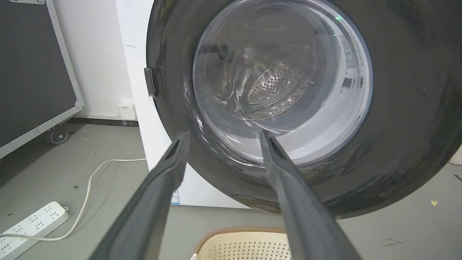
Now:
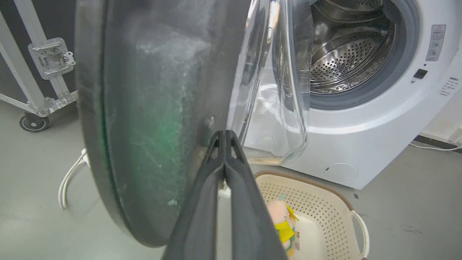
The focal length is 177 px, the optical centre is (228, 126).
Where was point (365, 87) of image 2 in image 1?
[301, 105]
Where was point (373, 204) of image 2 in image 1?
[346, 224]
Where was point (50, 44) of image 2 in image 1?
out of view
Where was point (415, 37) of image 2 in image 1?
[334, 44]
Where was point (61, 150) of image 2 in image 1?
out of view
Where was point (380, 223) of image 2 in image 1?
[359, 244]
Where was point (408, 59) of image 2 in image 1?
[333, 69]
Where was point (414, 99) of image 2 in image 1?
[352, 108]
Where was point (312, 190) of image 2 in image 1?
[275, 238]
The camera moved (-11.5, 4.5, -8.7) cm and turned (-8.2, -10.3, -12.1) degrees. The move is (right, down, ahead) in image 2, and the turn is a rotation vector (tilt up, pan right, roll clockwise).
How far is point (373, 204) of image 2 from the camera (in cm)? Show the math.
Match in image 1: (346, 224)
Lens distortion: too large to triangulate
Estimated depth ~ 65.9 cm
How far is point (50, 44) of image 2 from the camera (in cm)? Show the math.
Match in image 1: out of view, so can't triangulate
Estimated depth ~ 60.0 cm
